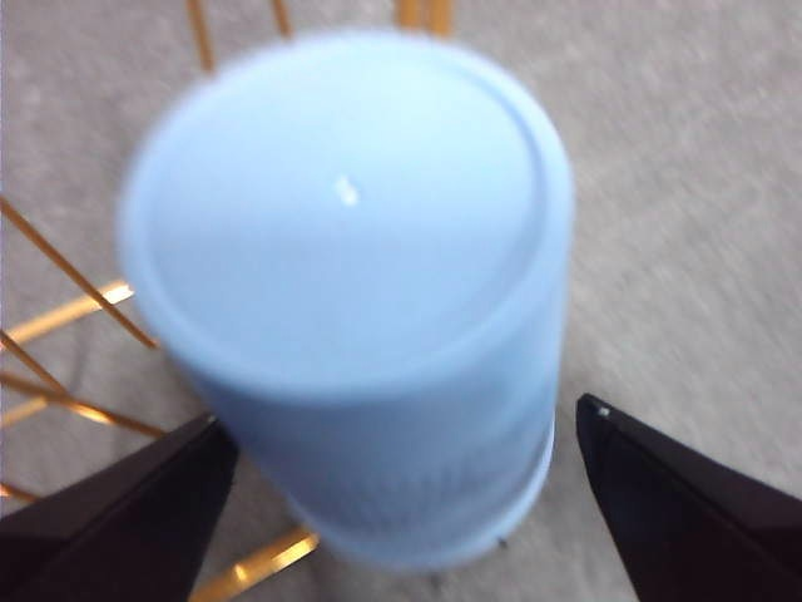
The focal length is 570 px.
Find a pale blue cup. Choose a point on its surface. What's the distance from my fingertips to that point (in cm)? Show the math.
Where the fingertips would meet: pixel (409, 416), depth: about 13.3 cm
Pale blue cup: pixel (346, 212), depth: about 8.7 cm
Forward = object depth - fingertip depth = 8.7 - 13.3 = -4.6 cm
Right of the fingertips: about -1.0 cm
Down from the fingertips: about -4.0 cm
Total distance = sqrt(forward^2 + right^2 + down^2) = sqrt((-4.6)^2 + (-1.0)^2 + (-4.0)^2) = 6.2 cm
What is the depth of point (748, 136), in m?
0.284
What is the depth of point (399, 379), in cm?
7.7
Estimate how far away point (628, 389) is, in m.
0.220
